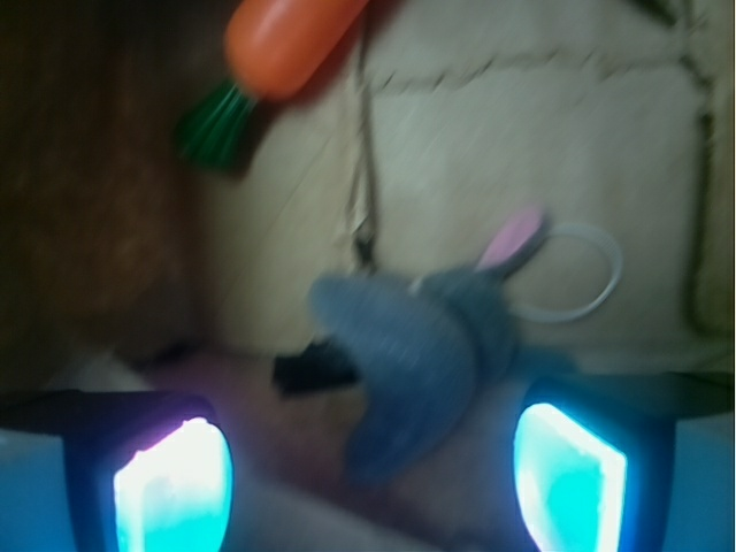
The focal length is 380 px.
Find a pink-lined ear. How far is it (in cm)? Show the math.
Pixel: (522, 229)
Edge pixels: (477, 263), (544, 215)
Span in the image = sqrt((544 - 477)^2 + (263 - 215)^2) = 82 px
Actual span: about 2.8 cm
Depth = focal length * actual span / span in the image = 380 * 2.8 / 82 = 13.0 cm
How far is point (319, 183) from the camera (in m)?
0.153
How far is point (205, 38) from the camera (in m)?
0.143
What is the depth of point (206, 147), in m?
0.145
